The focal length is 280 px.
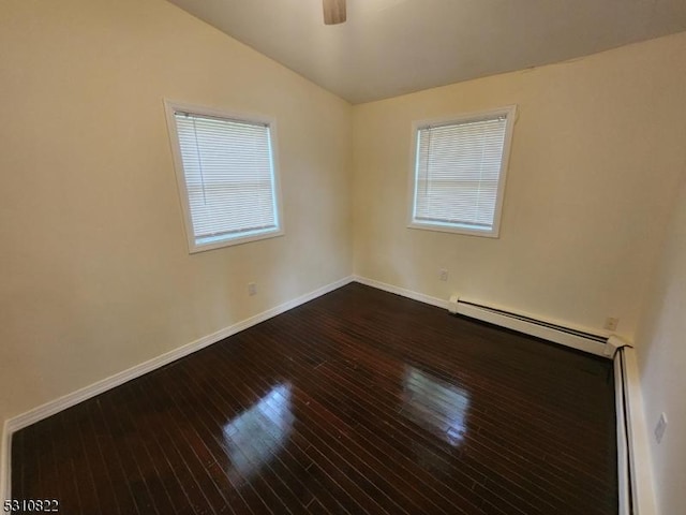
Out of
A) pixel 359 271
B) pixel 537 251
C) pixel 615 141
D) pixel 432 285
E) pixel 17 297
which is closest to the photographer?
pixel 17 297

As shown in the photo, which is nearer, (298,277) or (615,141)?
(615,141)

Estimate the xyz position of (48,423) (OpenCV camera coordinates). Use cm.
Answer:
(-187, 105, 176)

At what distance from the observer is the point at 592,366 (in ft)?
7.25

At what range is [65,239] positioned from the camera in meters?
1.75

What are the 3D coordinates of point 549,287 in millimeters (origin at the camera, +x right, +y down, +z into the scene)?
(1886, 269, 2525)

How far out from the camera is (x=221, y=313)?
2633 mm

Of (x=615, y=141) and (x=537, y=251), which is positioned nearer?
(x=615, y=141)

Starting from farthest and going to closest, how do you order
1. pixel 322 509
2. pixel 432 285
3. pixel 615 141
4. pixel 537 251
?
pixel 432 285
pixel 537 251
pixel 615 141
pixel 322 509

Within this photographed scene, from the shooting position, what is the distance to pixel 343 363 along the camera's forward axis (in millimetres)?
2287

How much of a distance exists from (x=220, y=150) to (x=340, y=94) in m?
1.65

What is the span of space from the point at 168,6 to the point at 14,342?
2.41 m

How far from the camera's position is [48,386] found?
1.80 meters

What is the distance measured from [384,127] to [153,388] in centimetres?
337

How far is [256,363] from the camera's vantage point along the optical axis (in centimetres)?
231

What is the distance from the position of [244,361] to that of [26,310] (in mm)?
1390

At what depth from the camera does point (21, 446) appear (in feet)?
5.24

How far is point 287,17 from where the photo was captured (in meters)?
2.05

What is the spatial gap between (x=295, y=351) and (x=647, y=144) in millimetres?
3078

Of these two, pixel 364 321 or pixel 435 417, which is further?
pixel 364 321

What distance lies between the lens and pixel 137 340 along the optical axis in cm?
215

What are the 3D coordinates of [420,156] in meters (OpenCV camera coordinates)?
(0.87, -1.13, 3.09)

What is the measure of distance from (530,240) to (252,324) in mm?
2820
